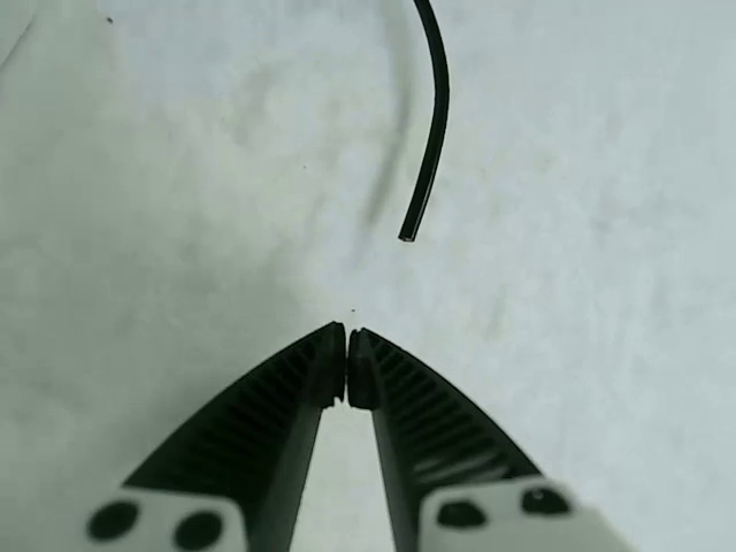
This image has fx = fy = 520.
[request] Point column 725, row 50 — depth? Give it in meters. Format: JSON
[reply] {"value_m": 0.207}
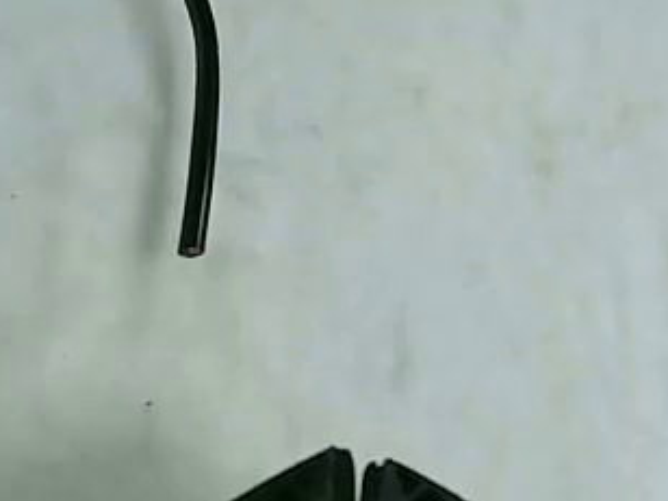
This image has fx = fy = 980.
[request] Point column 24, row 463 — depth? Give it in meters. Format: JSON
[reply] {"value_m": 0.175}
